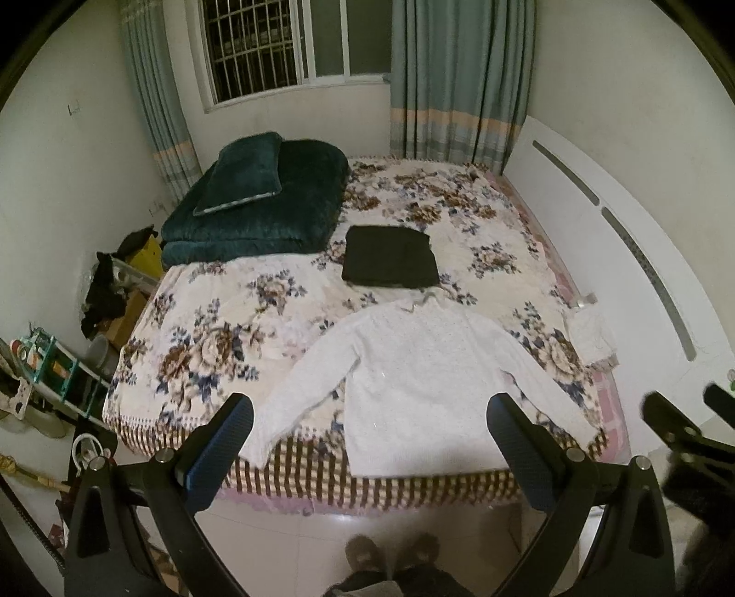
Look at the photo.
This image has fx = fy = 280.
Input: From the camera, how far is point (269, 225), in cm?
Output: 102.9 cm
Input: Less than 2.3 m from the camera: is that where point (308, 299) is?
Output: Yes
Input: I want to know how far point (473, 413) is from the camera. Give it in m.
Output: 0.673 m
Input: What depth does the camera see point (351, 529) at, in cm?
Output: 84.7 cm
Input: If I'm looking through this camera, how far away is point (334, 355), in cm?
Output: 79.5 cm
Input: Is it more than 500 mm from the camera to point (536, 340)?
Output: Yes
